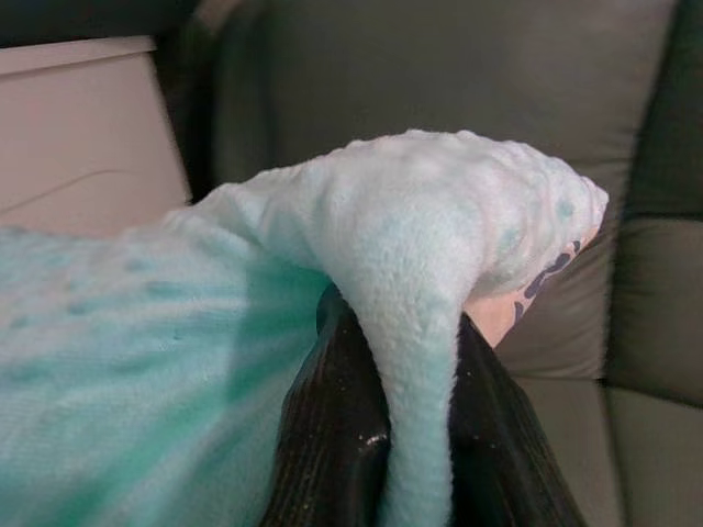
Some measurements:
From where this photo was taken, how far away is pixel (378, 455)?

5.8 cm

Looking at this photo, what's the depth of pixel (307, 399)?

6.1 cm

which is nearer, pixel (317, 161) or pixel (211, 205)

pixel (317, 161)

What's the distance from my viewpoint to pixel (261, 320)?

11.0 cm

